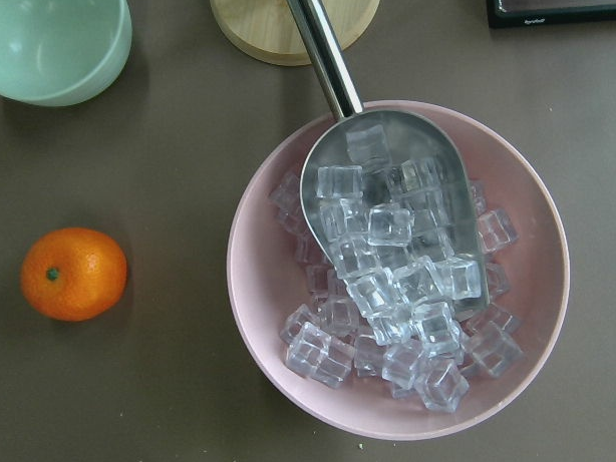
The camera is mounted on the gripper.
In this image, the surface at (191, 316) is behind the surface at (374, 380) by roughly 2.2 inches.
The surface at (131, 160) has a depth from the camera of 15.7 inches.
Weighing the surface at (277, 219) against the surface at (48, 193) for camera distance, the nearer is the surface at (277, 219).
